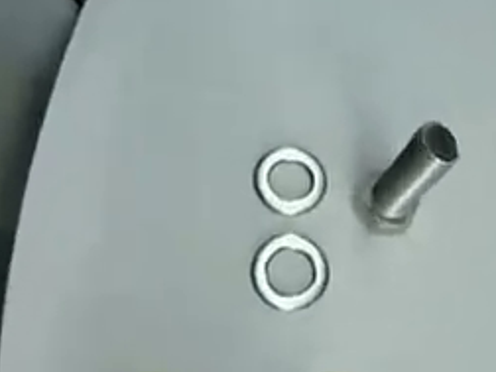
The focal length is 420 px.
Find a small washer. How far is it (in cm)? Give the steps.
Position in the image: (288, 207)
Edges: (265, 155), (315, 206)
Size in pixels = √((315 - 265)² + (206 - 155)²) = 71 px
Real size ≈ 3.6 cm
Distance from the camera = focal length · real size / size in pixels = 420 · 3.6 / 71 = 21.3 cm
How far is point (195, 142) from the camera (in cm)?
21.7
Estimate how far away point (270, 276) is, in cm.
18.8
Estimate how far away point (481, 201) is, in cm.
20.1
